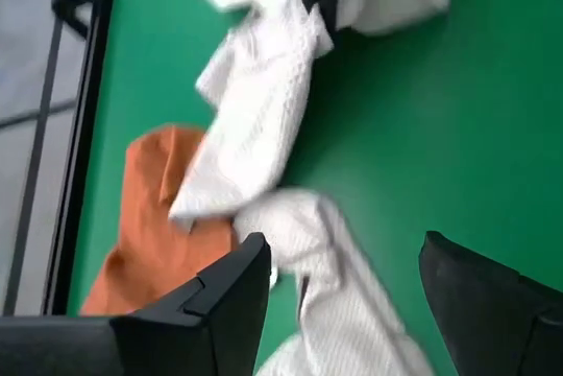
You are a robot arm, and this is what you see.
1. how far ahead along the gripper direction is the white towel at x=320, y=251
7.3 in
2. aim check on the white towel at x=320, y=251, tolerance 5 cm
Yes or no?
No
